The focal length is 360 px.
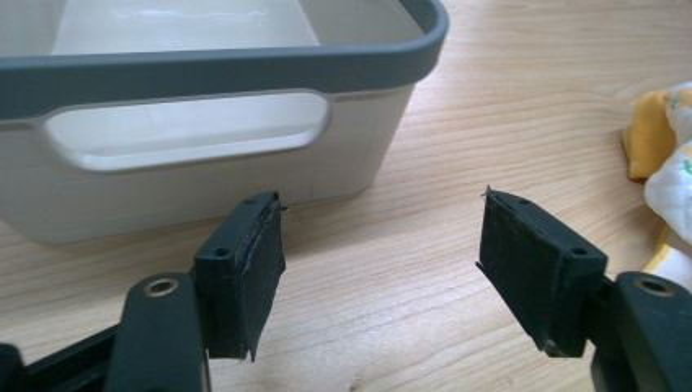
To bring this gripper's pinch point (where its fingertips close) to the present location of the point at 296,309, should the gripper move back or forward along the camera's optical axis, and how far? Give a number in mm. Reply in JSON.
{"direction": "forward", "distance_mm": 36}

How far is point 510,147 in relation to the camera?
0.775ft

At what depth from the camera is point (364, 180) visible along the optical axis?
0.603 feet

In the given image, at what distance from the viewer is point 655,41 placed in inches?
15.24

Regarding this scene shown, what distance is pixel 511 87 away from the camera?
11.18 inches

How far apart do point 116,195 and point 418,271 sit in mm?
132

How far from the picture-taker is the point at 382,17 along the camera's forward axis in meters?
0.179

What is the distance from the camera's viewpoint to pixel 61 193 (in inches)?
4.85

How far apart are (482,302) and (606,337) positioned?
10.4 cm

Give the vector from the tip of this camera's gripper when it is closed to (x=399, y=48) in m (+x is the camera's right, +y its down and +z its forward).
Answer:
(0.008, -0.056, 0.002)

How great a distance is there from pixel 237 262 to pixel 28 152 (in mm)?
85

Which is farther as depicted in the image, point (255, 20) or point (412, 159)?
point (255, 20)

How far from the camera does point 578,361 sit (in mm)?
153

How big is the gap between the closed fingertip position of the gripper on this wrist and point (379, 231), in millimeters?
68

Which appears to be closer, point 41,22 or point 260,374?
point 260,374

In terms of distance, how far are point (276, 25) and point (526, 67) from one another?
0.216 meters

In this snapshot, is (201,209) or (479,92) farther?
(479,92)

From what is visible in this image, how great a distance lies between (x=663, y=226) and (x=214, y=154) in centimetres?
25.6

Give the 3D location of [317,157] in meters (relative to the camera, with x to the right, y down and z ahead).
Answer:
(-0.012, -0.016, 0.151)

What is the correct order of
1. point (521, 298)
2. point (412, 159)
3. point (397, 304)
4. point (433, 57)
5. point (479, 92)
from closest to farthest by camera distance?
point (521, 298)
point (433, 57)
point (397, 304)
point (412, 159)
point (479, 92)

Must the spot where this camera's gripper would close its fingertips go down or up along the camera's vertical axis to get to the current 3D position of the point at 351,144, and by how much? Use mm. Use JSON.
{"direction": "up", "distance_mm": 29}

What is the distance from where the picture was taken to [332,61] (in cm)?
10.8

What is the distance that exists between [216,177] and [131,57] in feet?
0.189

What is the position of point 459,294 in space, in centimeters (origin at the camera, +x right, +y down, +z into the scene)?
(5.3, 4.6, 16.5)

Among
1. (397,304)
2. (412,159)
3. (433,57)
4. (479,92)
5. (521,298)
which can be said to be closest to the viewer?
(521,298)

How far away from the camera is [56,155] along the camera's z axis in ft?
0.356

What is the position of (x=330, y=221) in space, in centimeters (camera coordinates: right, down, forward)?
(-0.8, 1.3, 17.9)
